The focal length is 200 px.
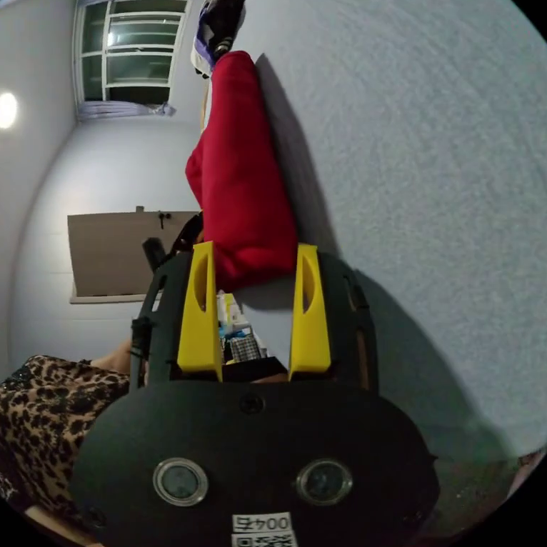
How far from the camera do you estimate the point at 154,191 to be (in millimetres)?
2134

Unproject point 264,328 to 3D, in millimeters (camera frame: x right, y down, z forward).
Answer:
(-11, 69, 248)

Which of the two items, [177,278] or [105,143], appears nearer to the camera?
[177,278]

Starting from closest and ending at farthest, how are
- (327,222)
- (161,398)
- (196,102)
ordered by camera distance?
(161,398) → (327,222) → (196,102)

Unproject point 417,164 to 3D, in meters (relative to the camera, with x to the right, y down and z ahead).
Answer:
(0.075, -0.053, 0.077)

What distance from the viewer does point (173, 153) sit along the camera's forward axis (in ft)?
7.67

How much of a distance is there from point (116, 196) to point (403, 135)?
290.5 centimetres

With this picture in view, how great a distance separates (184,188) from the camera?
7.506 ft

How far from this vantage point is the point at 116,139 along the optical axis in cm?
199.0

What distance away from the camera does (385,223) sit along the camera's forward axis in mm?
102

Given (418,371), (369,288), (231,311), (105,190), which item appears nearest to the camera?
(418,371)

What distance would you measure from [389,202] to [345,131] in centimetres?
6.3

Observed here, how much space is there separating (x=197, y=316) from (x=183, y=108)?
3879 mm

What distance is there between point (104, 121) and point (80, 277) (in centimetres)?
282.5

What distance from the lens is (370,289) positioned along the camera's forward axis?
11.5 cm

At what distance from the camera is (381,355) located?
11.0cm

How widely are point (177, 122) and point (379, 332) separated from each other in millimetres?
3868

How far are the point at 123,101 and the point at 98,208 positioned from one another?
6.879ft

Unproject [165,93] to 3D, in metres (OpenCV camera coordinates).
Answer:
(-1.730, -2.900, 2.074)

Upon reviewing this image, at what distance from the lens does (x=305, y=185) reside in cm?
16.2

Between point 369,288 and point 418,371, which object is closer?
point 418,371

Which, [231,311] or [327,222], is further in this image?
[231,311]

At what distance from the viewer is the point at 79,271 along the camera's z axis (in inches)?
51.86
